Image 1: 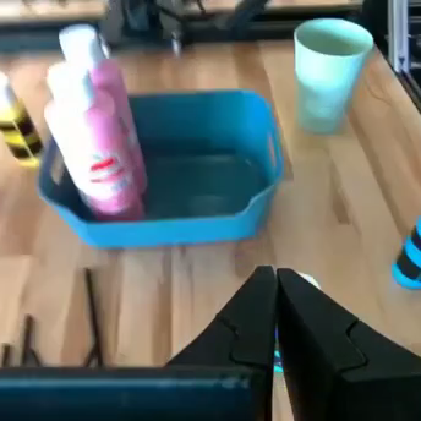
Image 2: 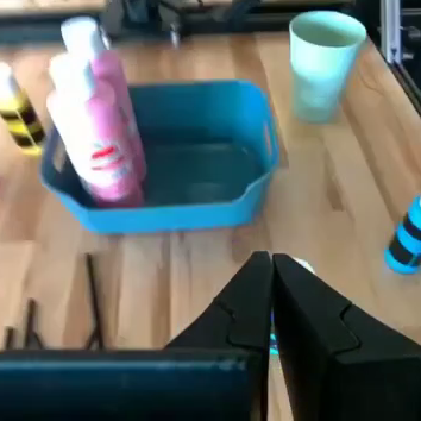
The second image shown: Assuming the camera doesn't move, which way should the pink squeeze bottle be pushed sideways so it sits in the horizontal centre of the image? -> right
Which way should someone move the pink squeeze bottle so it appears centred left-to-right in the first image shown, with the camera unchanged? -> right
